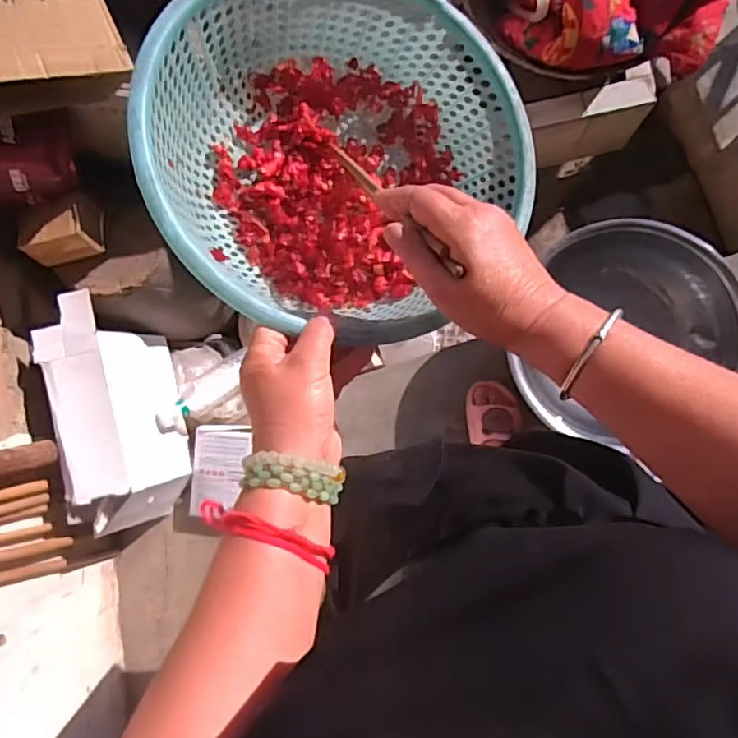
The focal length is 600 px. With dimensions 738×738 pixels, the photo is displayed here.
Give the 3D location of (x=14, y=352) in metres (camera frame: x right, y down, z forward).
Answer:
(-0.641, -0.031, 1.090)

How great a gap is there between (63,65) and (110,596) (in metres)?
0.998

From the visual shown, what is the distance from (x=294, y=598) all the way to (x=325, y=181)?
1.107 ft

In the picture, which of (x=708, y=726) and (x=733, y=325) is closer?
(x=708, y=726)

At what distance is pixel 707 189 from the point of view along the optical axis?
1.567 m

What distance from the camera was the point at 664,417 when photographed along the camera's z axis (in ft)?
1.026

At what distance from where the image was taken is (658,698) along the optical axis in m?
0.184

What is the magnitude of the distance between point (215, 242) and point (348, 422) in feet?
2.594

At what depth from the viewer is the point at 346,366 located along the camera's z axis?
0.427 metres

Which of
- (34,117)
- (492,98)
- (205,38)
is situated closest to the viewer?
(205,38)

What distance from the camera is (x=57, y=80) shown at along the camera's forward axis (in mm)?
804

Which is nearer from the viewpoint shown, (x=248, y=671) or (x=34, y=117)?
(x=248, y=671)

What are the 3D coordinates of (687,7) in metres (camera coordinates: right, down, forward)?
(0.563, -0.638, 1.048)

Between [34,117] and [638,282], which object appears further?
[638,282]

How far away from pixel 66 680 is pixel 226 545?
3.368ft

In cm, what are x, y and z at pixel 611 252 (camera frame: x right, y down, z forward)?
(49.8, -23.9, 123.5)

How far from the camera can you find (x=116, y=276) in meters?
1.085

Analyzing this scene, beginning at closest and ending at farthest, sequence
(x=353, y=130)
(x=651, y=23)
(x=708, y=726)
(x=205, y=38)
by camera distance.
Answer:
(x=708, y=726) → (x=205, y=38) → (x=353, y=130) → (x=651, y=23)

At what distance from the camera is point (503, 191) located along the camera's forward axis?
1.615 ft

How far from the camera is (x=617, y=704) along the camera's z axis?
18.6 cm

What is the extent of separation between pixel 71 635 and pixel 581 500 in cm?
109.0

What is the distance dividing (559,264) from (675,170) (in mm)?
588

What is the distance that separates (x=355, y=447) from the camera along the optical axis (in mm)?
1223
